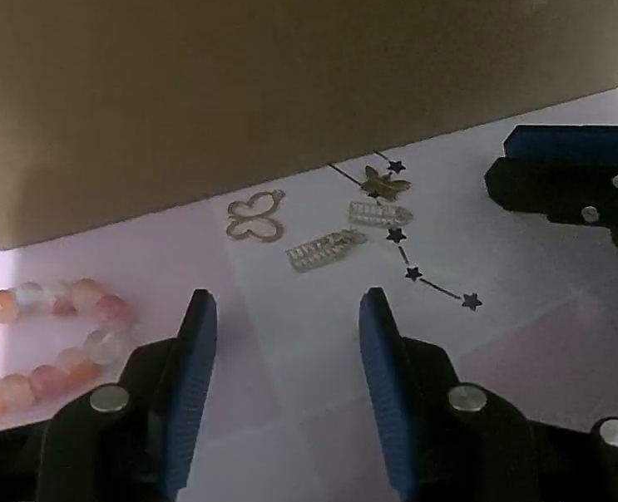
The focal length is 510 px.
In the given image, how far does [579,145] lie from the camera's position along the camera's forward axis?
136mm

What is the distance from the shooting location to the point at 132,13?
9.6 centimetres

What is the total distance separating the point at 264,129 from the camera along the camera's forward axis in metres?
0.14

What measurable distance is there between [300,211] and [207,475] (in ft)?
0.27

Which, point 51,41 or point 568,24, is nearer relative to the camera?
point 51,41

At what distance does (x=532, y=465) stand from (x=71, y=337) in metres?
0.12

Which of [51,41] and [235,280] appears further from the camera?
[235,280]

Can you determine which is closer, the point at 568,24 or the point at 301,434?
the point at 301,434

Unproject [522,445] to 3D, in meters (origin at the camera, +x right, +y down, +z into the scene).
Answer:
(0.033, 0.031, 0.071)

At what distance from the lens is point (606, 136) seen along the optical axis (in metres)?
0.13

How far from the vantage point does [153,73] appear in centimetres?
11.1

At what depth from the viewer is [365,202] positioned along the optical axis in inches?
6.20

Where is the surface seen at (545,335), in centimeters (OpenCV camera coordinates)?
(6.6, 2.5, 13.3)

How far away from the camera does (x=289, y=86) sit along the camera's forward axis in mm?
130

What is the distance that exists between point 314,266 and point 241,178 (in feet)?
0.12

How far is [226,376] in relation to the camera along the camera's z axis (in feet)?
0.42

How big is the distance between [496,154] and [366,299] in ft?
0.28
